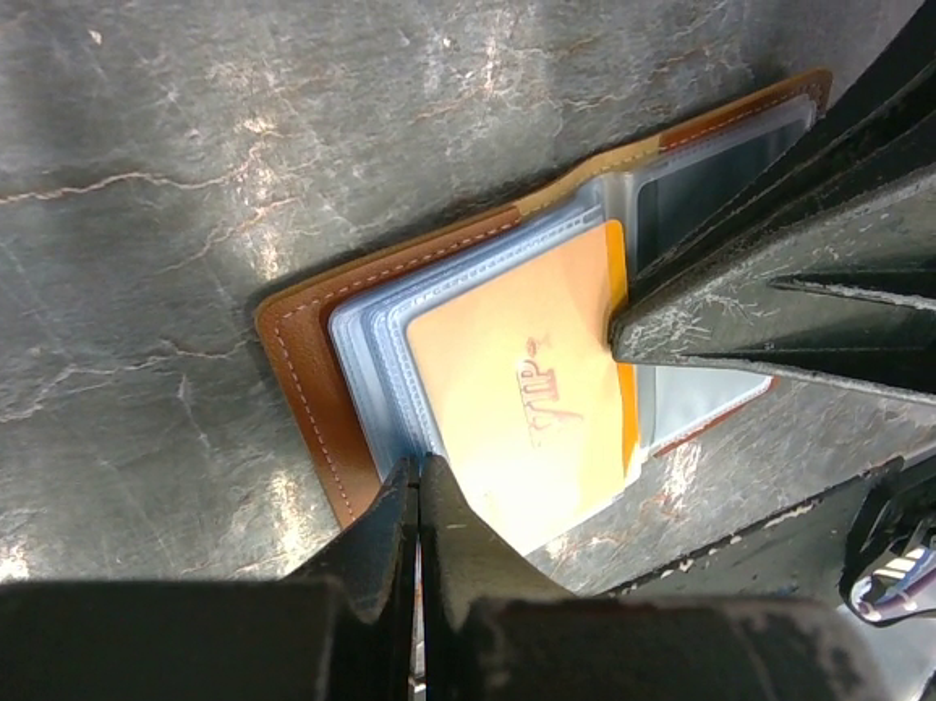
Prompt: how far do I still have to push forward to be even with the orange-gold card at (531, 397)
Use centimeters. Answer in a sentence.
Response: For the fingertips to be even with the orange-gold card at (531, 397), the arm must advance 1.6 cm.

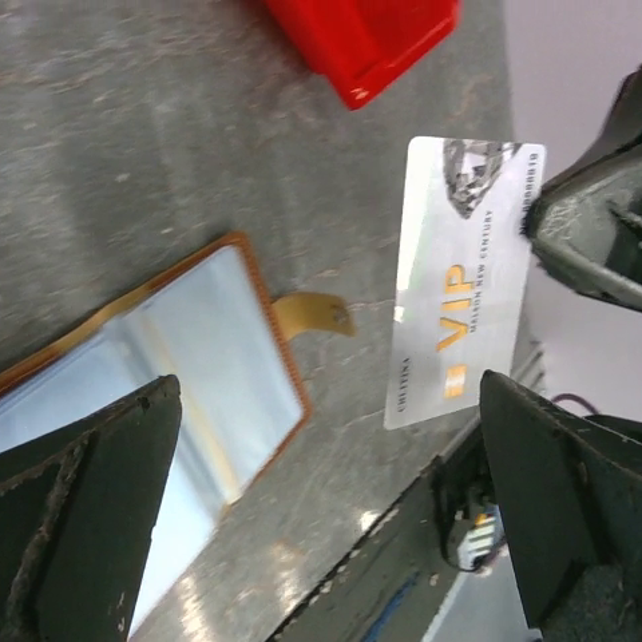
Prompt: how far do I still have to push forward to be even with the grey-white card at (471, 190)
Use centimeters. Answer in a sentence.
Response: For the fingertips to be even with the grey-white card at (471, 190), the arm must advance 4.3 cm.

